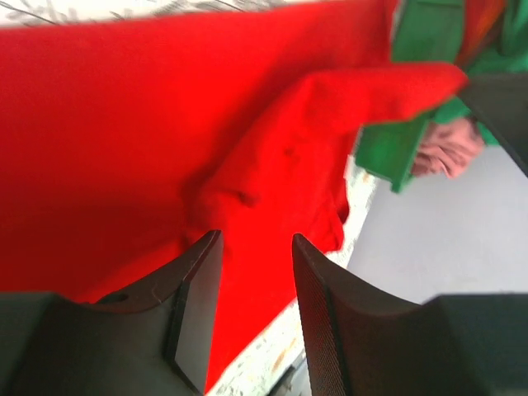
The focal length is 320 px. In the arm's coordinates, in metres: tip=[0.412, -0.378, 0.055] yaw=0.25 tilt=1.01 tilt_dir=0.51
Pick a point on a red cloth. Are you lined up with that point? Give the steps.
Red cloth: pixel (153, 134)
Where the gripper would land if lowered vertically: (214, 221)
Error right in the picture ≈ -0.019 m
Error up in the picture ≈ 0.053 m
Picture right, in the arm's axes = (cos(yaw), sin(yaw)) = (cos(0.25), sin(0.25)) = (0.969, 0.247)
Picture up, in the arm's axes = (-sin(yaw), cos(yaw)) = (-0.247, 0.969)
Move = error right * picture right + error up * picture up = -0.019 * (0.969, 0.247) + 0.053 * (-0.247, 0.969) = (-0.032, 0.047) m
Goal = tip + move = (0.412, -0.378) + (-0.032, 0.047) = (0.380, -0.331) m
Length of the move = sqrt((-0.032)^2 + 0.047^2) = 0.057 m
Lined up (within 0.02 m)? 0.057 >= 0.02, so no
